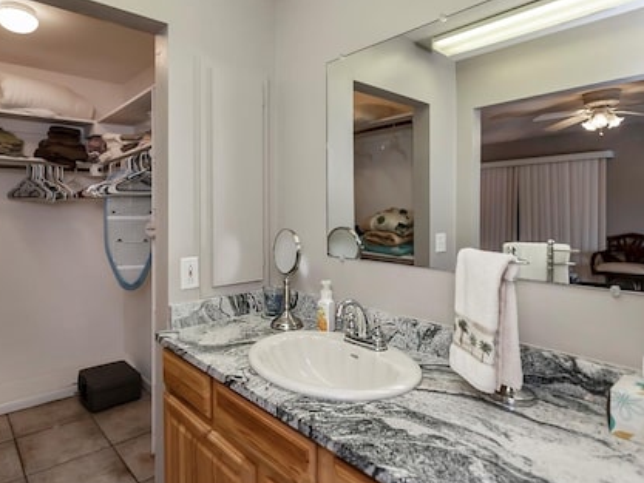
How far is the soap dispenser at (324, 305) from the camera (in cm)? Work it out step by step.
Opposite edges: (326, 279), (325, 331)
Physical size ≈ 19.5 cm
Size in the image = √((326 − 325)² + (331 − 279)²) = 52 px
Focal length ≈ 400 px
Depth = focal length × physical size ÷ size in the image = 400 × 19.5 ÷ 52 = 150.0 cm
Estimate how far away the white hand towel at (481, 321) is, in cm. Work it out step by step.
Opposite edges: (486, 250), (486, 394)
Physical size ≈ 35.5 cm
Size in the image = 394 − 250 = 144 px
Depth = focal length × physical size ÷ size in the image = 400 × 35.5 ÷ 144 = 98.6 cm
